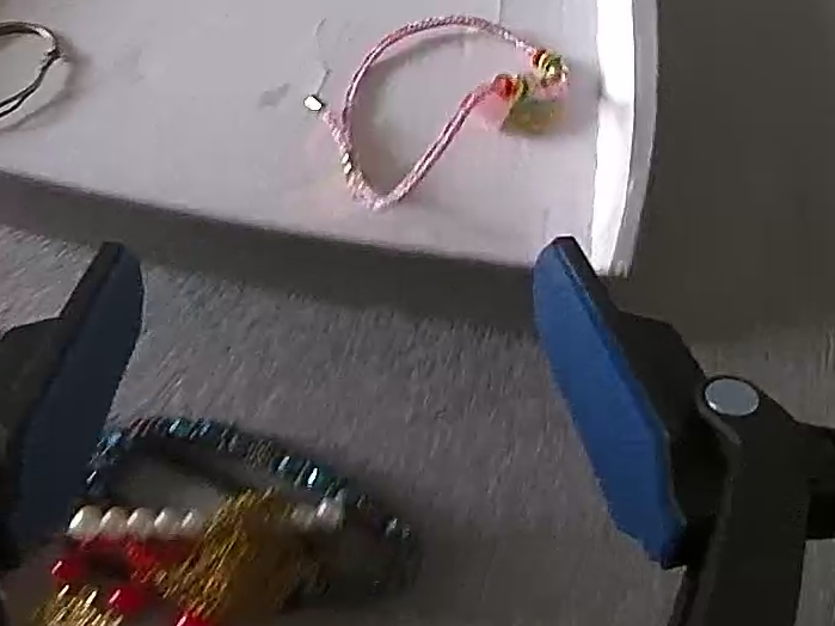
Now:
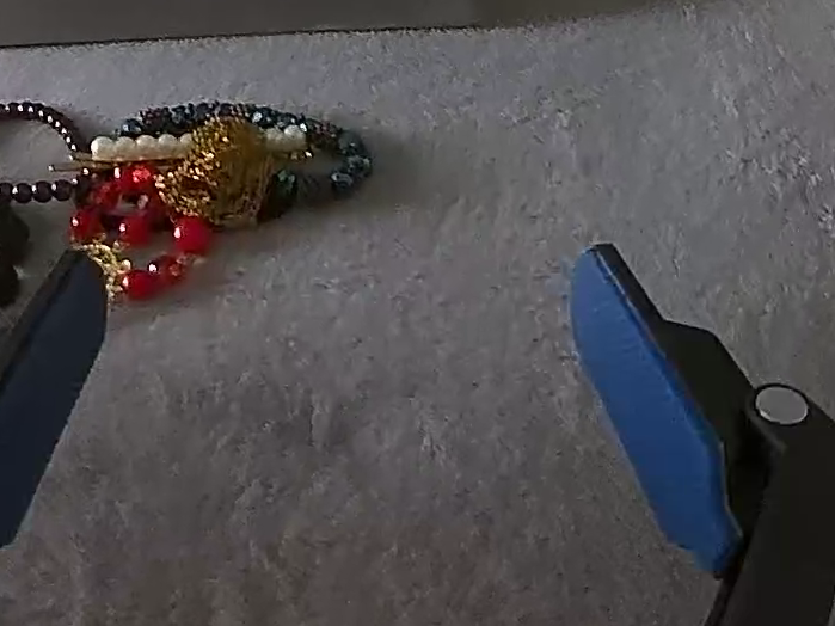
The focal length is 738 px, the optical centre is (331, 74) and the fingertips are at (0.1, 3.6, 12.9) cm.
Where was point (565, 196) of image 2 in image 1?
out of view
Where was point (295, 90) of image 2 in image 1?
[334, 416]
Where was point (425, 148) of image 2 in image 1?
[487, 550]
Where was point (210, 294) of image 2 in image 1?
out of view
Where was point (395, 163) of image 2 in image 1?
[448, 565]
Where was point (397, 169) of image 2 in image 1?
[449, 572]
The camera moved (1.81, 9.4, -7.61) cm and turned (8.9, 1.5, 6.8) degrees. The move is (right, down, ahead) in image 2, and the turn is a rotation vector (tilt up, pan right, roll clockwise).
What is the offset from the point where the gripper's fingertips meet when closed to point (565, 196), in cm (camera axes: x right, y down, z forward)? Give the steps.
Match in image 1: out of view, so can't triangulate
Estimated depth ≈ 17.0 cm
Right of the camera ≈ 5.6 cm
Down from the camera ≈ 3.0 cm
From the fingertips = (right, down, depth) - fingertips = (5.6, 3.0, 17.0) - (0.1, 3.6, 12.9) = (5.5, -0.6, 4.1) cm
Would closing now pinch that exact spot? no
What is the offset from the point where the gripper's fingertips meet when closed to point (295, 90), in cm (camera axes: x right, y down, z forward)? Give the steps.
Match in image 1: (334, 416)
Lens distortion: large, but it mostly cancels out here
With the camera's turn undone = (334, 416) rotated by (-8.9, -1.5, -6.8) degrees = (365, 565)
Shift in y = 565 - 90 = 475 px
Pixels from centre = 565 - 74 = 491 px
Depth = (focal length × move down - pixels from centre × move ahead) / shift = (738 × 9.4 - 491 × (-7.61)) / 475 = (6937.2 - (-3736.51)) / 475 = 10673.71 / 475 = 22.5 cm
Right of the camera = (x - centre x) × depth / focal length = (295 - 331) × 22.5 / 738 = -1.1 cm
Down from the camera = (y - centre y) × depth / focal length = (90 - 74) × 22.5 / 738 = 0.5 cm
From the fingertips = (right, down, depth) - fingertips = (-1.1, 0.5, 22.5) - (0.1, 3.6, 12.9) = (-1.2, -3.1, 9.6) cm
Would closing now pinch that exact spot? no
